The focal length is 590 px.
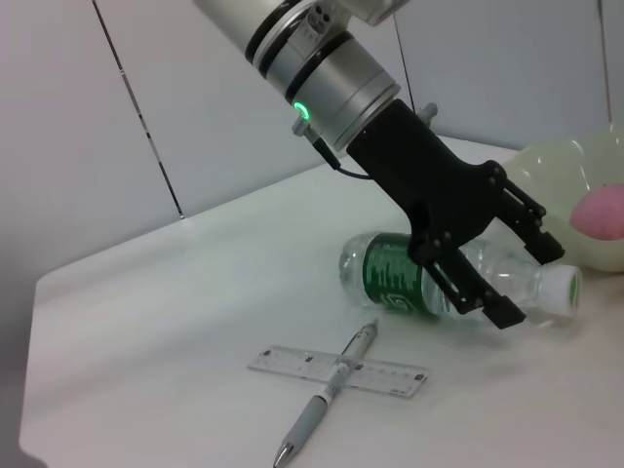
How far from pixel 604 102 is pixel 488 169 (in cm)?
31.9

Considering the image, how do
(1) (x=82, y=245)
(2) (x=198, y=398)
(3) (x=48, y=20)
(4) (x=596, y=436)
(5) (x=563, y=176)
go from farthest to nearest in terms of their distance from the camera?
(1) (x=82, y=245)
(3) (x=48, y=20)
(5) (x=563, y=176)
(2) (x=198, y=398)
(4) (x=596, y=436)

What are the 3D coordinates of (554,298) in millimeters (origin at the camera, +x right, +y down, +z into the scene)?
(154, 41, 388)

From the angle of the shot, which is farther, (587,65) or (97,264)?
(97,264)

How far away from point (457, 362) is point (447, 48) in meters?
0.522

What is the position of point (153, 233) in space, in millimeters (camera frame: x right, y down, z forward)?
(-231, -3, 831)

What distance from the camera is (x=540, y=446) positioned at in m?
0.313

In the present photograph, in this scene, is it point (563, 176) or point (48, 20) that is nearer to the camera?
point (563, 176)

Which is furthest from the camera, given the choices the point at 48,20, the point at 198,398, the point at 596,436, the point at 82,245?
the point at 82,245

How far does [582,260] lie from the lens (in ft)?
1.418

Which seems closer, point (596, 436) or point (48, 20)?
point (596, 436)

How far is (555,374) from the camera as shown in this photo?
358 millimetres

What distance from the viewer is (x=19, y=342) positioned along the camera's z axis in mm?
816

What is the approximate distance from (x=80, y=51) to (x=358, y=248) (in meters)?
0.485

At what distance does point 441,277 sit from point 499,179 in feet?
0.214

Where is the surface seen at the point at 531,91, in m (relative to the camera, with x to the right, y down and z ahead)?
(0.240, -0.162, 0.669)

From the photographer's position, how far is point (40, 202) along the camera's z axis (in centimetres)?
77.3

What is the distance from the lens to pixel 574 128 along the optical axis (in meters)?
0.632

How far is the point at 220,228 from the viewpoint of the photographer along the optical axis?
77.4cm

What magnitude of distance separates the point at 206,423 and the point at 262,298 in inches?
6.50

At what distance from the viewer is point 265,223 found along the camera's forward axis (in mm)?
743

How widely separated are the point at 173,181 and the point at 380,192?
301 mm

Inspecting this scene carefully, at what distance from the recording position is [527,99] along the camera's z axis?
0.682 metres
